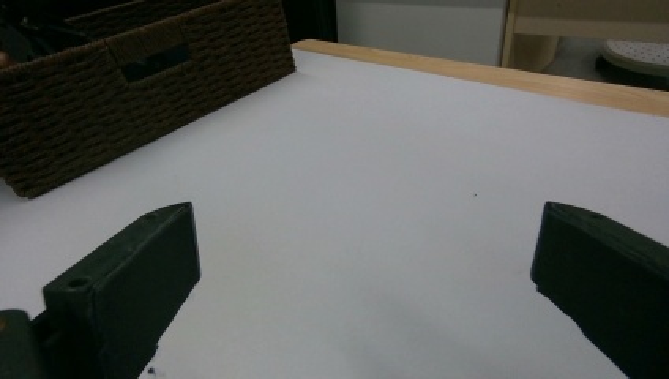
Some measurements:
Prompt: Now determine: the surface at 433,52 or the surface at 431,283, which is farther from the camera?
Response: the surface at 433,52

Prompt: Which is the more faraway one, the surface at 101,123 or the surface at 631,343?
Response: the surface at 101,123

Prompt: Let me check the distance from the surface at 265,106 to the surface at 631,343.
Response: 43.0 cm

Prompt: How far is the surface at 265,106 from where the picture was taken?
Response: 44.7 cm

Prompt: How far from the camera would you say the surface at 62,266 is?
Response: 27.3 cm

Prompt: Where along the depth axis is the surface at 89,226, counting from the camera?
Response: 30.9 cm

